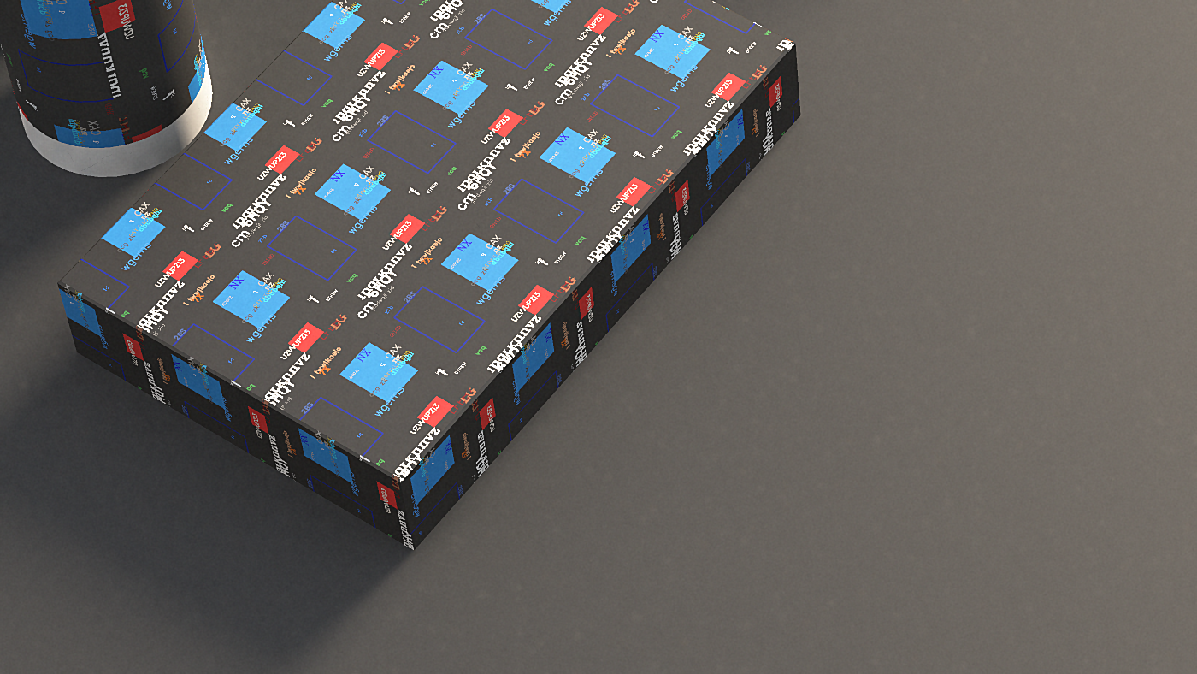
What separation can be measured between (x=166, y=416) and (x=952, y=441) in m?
0.244

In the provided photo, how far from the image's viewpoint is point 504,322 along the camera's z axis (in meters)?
1.418

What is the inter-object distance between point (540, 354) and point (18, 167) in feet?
0.667

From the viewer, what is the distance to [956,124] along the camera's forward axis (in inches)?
58.96

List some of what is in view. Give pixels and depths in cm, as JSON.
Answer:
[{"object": "box", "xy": [426, 230], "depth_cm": 144.1}]

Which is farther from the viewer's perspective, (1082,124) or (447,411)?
(1082,124)

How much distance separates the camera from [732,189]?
148.6 centimetres

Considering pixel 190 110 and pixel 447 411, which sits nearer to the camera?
pixel 447 411

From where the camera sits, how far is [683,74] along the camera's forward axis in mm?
1470

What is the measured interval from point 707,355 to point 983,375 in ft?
0.281

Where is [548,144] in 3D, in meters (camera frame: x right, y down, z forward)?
(-0.016, -0.060, 1.458)

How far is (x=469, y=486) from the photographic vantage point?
1.426 metres

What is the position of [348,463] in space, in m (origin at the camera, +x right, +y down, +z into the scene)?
(-0.075, 0.038, 1.400)

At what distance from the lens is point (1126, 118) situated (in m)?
1.494

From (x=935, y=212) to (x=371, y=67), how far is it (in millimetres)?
184

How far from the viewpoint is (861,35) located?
152.3cm

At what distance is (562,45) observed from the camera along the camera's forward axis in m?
1.481
